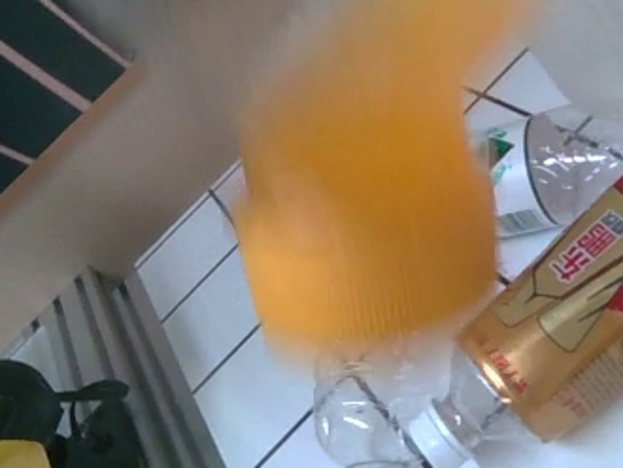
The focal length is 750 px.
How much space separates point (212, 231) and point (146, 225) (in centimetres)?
14.2

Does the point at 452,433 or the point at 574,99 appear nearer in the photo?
the point at 452,433

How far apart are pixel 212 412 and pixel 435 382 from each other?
18.9cm

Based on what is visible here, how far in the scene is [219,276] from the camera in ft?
2.00

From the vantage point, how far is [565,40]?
388 millimetres

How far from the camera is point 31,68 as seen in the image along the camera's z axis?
0.68m

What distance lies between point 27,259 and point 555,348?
0.58m

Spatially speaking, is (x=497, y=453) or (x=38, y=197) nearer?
(x=497, y=453)

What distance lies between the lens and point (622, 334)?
0.974 feet

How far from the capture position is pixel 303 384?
0.47 meters

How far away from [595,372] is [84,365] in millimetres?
476

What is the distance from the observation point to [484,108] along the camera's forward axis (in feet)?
1.72

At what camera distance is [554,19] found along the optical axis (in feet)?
1.24

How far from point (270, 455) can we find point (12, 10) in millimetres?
444

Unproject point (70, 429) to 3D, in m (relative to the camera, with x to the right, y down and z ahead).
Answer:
(-0.178, 0.145, 0.582)

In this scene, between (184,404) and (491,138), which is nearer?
(491,138)

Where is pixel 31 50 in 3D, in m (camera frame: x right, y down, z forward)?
(-0.244, -0.162, 0.673)

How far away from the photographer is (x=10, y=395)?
1.423 ft

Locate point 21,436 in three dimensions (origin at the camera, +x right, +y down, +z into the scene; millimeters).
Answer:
(-158, 111, 432)

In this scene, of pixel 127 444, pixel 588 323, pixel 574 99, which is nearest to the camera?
pixel 588 323

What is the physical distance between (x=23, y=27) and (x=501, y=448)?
0.54m

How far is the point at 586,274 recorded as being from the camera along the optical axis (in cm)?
30.4

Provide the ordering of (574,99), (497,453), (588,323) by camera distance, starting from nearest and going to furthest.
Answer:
(588,323), (497,453), (574,99)
